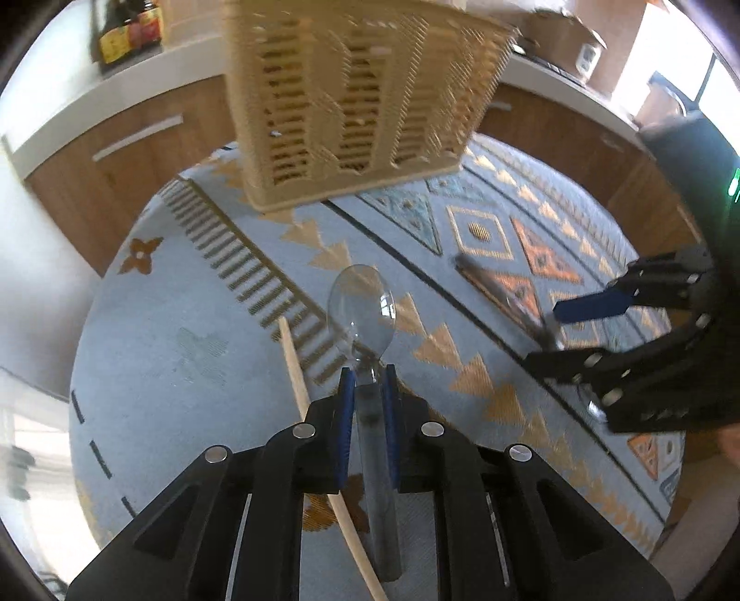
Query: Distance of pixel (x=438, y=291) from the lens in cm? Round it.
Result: 17 centimeters
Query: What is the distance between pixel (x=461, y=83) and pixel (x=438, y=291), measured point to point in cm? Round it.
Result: 14 centimeters
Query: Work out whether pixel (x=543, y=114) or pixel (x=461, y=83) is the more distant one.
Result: Pixel (x=543, y=114)
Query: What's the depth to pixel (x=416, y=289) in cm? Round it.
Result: 17 centimeters
